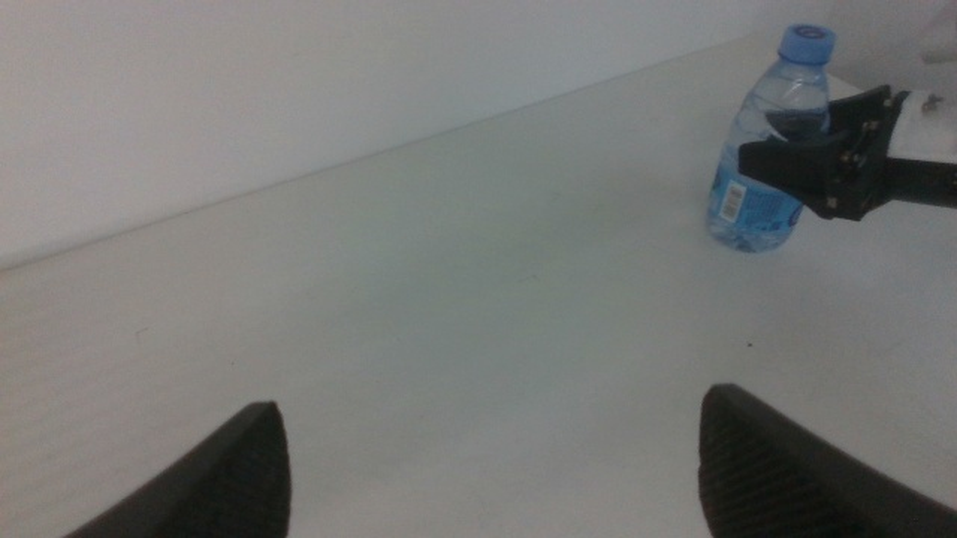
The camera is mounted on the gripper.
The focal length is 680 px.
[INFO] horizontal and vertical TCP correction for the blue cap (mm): right by 207, then up by 49
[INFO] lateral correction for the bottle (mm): right by 199
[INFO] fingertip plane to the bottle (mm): 384
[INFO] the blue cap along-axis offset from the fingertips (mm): 361
